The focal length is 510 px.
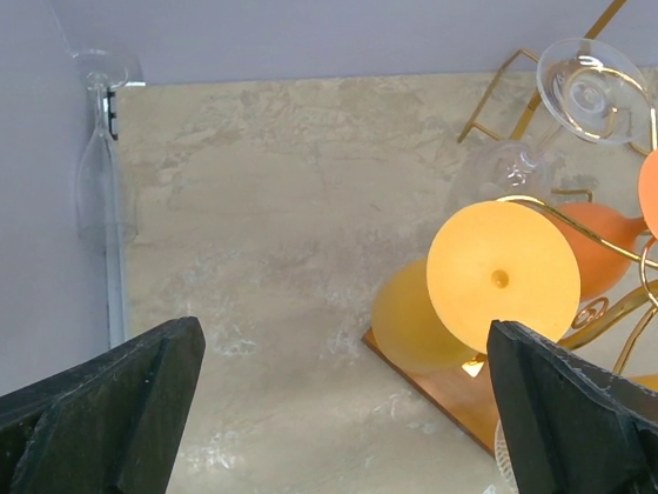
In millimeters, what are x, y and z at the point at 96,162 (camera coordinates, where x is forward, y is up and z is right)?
(563, 90, -248)

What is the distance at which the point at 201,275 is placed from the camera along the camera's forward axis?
0.554 meters

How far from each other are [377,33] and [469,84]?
0.162 m

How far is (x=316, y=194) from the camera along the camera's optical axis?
603 millimetres

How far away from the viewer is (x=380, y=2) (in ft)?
1.853

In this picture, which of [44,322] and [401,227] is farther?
[401,227]

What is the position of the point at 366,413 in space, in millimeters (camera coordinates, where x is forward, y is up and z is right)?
(528, -174, 39)

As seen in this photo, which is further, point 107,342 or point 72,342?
point 107,342

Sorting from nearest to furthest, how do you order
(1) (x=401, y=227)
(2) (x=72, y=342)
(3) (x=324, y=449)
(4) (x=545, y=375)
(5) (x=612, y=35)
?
1. (4) (x=545, y=375)
2. (2) (x=72, y=342)
3. (3) (x=324, y=449)
4. (1) (x=401, y=227)
5. (5) (x=612, y=35)

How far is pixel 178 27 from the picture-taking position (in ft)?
1.819

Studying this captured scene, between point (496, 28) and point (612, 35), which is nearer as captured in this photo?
point (496, 28)

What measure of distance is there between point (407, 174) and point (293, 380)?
28.3 cm

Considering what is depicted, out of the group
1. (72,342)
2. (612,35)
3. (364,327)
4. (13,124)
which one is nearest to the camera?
(13,124)

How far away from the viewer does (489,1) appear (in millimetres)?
587

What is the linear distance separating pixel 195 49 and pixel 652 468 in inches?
24.12

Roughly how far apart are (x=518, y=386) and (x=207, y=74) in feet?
1.953

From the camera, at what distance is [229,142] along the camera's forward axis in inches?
24.04

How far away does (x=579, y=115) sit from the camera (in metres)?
0.265

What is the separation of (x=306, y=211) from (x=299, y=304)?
0.110 meters

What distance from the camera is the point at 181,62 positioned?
1.979 ft

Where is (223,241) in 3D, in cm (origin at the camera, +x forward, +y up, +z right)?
(56.9, 0.6, -11.5)

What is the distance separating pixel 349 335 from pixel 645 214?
1.127ft

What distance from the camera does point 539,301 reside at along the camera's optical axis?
232 millimetres
